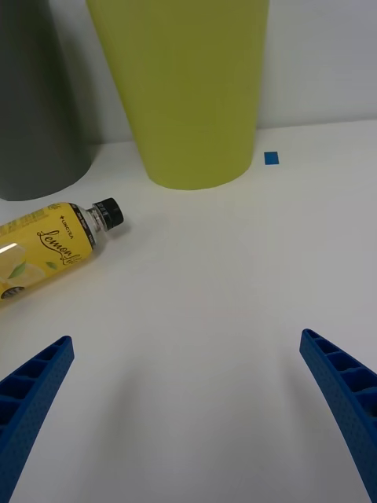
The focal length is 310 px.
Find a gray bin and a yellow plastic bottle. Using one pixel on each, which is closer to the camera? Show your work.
Gray bin: at (37, 102), depth ≈ 38.0 cm
Yellow plastic bottle: at (49, 246), depth ≈ 28.3 cm
Compare the depths: 28.3 < 38.0
Closer: yellow plastic bottle
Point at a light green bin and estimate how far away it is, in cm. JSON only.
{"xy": [186, 87], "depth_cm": 31.3}
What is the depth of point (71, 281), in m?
0.311
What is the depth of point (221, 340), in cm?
24.2
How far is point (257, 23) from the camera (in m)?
0.300
